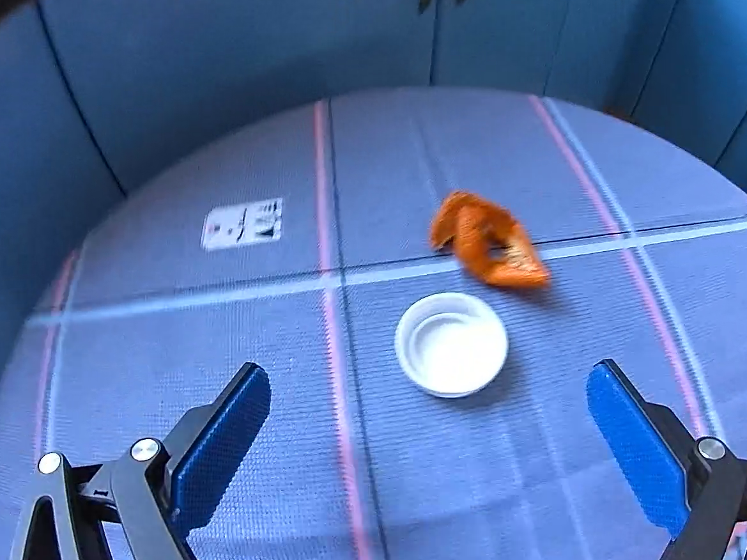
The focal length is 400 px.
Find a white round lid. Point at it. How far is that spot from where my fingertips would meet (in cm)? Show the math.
Where the fingertips would meet: pixel (426, 365), depth: about 13.1 cm
White round lid: pixel (450, 344), depth: about 15.1 cm
Ahead = object depth - fingertip depth = 15.1 - 13.1 = 2.0 cm
Right of the fingertips: about 0.9 cm
Down from the fingertips: about -0.3 cm
Straight-line distance = sqrt(ahead^2 + right^2 + down^2) = sqrt(2.0^2 + 0.9^2 + (-0.3)^2) = 2.2 cm
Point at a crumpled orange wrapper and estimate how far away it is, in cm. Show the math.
Location: (487, 241)
Edges: (440, 207), (547, 284)
Apparent size = sqrt((547 - 440)^2 + (284 - 207)^2) = 132 px
Real size: about 5.8 cm
Depth = focal length * real size / apparent size = 400 * 5.8 / 132 = 17.6 cm
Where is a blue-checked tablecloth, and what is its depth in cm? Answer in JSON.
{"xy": [277, 490], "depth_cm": 11.8}
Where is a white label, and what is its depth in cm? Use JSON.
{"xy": [243, 223], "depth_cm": 18.4}
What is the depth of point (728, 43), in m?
0.821
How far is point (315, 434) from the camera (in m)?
0.132
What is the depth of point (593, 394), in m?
0.106
